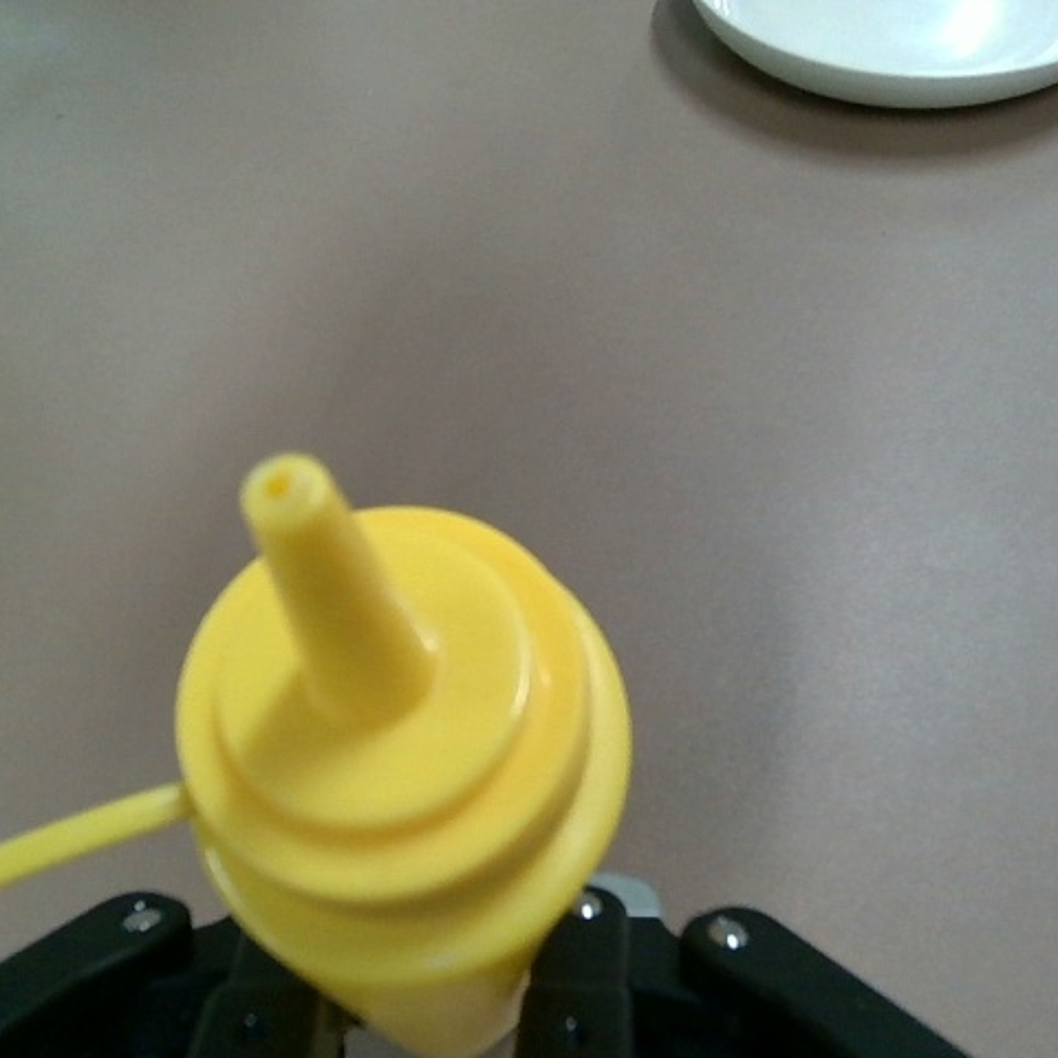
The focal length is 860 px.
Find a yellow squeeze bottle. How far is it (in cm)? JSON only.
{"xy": [404, 739], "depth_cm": 8.0}
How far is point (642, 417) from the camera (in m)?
0.269
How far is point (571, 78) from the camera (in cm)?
36.2
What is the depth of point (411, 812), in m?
0.078
